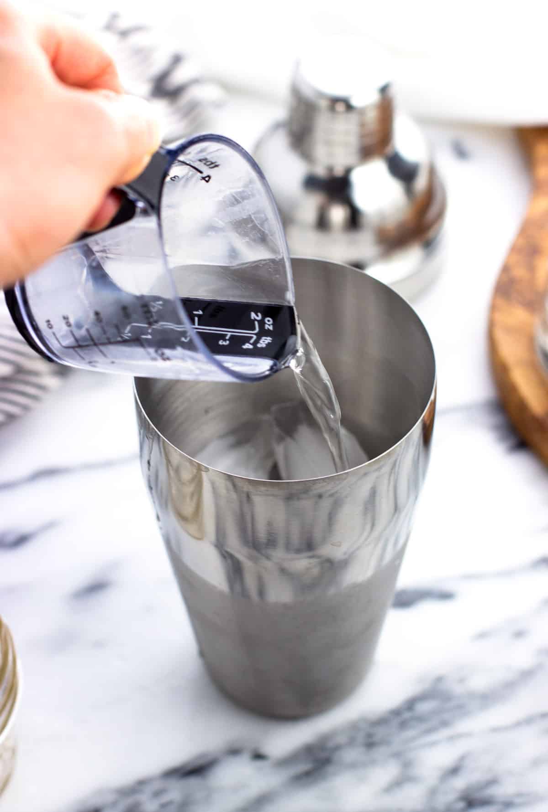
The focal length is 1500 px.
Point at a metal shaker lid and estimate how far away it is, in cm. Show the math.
Pixel: (342, 104)
Edges: (334, 169), (348, 37)
Size in the image = √((348 − 334)² + (169 − 37)²) = 133 px
True size ≈ 5.1 cm
Distance from the camera = focal length × true size / size in the image = 1500 × 5.1 / 133 = 57.5 cm
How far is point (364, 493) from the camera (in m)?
0.41
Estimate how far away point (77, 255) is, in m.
0.40
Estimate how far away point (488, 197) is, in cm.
66.5
